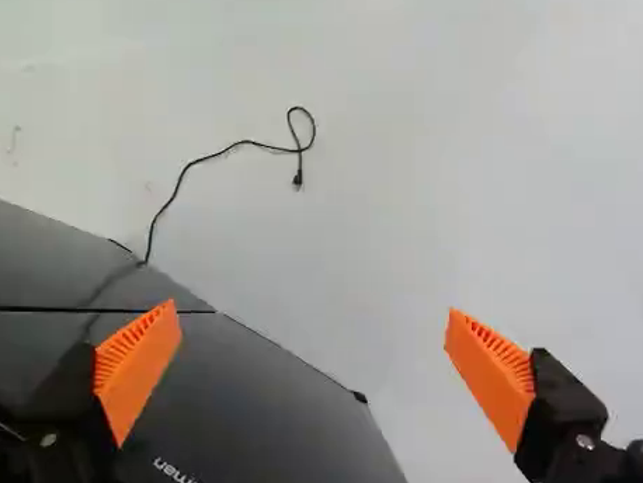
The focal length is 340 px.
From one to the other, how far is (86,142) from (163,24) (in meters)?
0.509

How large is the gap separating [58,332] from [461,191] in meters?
1.051

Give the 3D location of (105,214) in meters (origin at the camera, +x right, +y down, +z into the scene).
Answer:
(-0.685, -0.086, 1.054)

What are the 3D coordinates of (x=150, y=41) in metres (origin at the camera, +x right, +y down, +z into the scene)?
(-0.608, -0.712, 1.182)

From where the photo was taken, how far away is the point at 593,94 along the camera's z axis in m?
1.129

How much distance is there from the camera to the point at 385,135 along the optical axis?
110.9 centimetres

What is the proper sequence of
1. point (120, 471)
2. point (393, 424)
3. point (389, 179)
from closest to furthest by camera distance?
point (120, 471)
point (393, 424)
point (389, 179)

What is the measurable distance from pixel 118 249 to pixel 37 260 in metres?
0.530

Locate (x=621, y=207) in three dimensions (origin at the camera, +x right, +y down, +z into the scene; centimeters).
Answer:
(93.3, -10.7, 105.0)

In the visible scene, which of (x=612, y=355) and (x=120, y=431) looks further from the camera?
(x=612, y=355)

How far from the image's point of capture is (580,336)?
96.6cm

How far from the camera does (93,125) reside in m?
1.117

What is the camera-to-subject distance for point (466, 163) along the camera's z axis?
3.563 ft

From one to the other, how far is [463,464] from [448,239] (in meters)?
0.612

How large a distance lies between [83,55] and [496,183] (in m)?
1.480

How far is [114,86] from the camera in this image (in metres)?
1.146

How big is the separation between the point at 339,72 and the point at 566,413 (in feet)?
4.009

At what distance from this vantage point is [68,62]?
1.167 meters

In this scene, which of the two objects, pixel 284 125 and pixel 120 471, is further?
pixel 284 125

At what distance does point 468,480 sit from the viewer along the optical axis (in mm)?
876

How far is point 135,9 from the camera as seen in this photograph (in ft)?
3.972

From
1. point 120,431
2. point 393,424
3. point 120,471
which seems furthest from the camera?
point 393,424

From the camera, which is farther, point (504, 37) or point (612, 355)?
point (504, 37)
